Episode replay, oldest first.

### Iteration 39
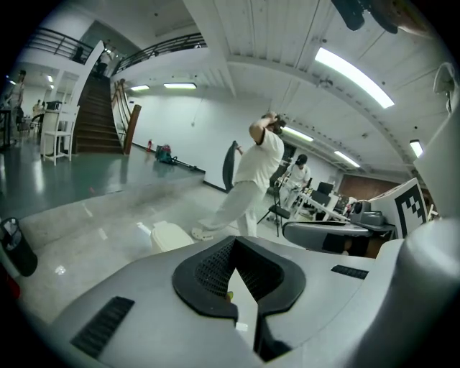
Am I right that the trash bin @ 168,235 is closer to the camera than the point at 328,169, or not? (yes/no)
yes
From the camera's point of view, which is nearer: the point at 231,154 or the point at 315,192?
the point at 231,154
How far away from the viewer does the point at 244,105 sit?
approx. 8.2 ft

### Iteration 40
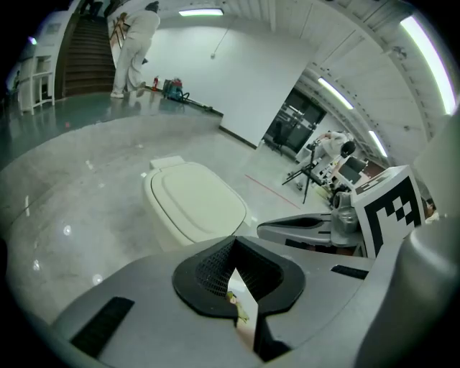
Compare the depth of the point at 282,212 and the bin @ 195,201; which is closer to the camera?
the bin @ 195,201
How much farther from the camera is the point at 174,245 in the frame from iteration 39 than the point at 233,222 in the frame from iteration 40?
1.0 ft
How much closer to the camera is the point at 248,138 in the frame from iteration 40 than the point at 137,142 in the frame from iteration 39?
3.0 ft

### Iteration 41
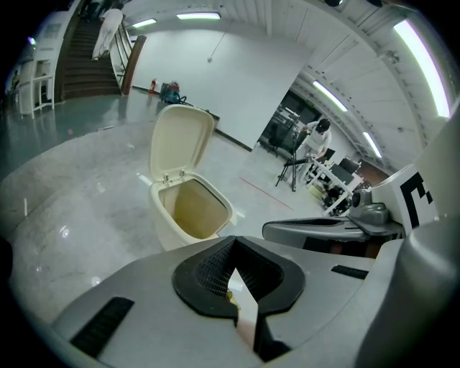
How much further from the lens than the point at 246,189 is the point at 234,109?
approx. 2.9 ft
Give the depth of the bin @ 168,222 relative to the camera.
approx. 0.8 ft
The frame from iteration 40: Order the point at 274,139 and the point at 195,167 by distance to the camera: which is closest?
the point at 195,167
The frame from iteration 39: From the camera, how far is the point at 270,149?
approx. 2.6 ft
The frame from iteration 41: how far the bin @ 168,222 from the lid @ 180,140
approx. 0.7 ft
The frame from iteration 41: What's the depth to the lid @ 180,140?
approx. 0.9 ft
